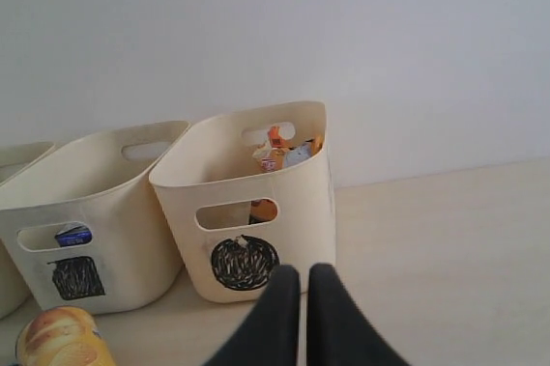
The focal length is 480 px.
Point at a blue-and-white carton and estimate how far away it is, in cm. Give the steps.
Location: (72, 237)
Edge pixels: (55, 236), (89, 232)
Size in the image = √((89 − 55)² + (236 − 232)²) = 34 px
Actual size ≈ 3.5 cm
Depth = focal length × actual size / size in the image = 480 × 3.5 / 34 = 49.4 cm
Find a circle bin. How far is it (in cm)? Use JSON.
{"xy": [290, 200], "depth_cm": 44.1}
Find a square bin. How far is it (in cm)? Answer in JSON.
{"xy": [126, 239], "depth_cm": 48.4}
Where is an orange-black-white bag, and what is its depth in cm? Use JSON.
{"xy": [280, 157], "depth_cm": 51.5}
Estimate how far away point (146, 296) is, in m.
0.520
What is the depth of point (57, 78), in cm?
65.2
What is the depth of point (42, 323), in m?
0.418
